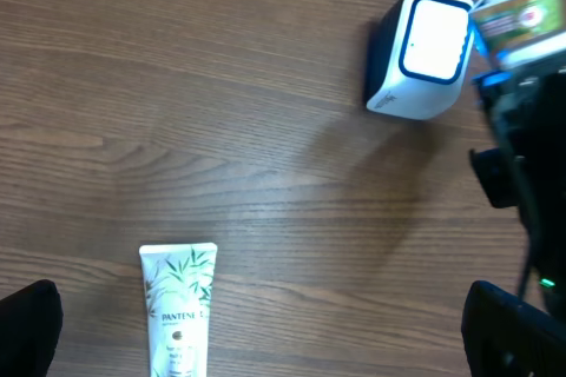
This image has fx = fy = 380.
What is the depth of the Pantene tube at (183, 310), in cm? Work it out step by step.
Real size ≈ 5.9 cm
Edges: (147, 310), (209, 310)
Size in pixels = 209 - 147 = 62 px
Depth = focal length · real size / size in pixels = 380 · 5.9 / 62 = 36.2 cm
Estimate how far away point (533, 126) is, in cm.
24.8
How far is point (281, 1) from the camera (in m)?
0.458
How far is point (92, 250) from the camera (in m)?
0.380
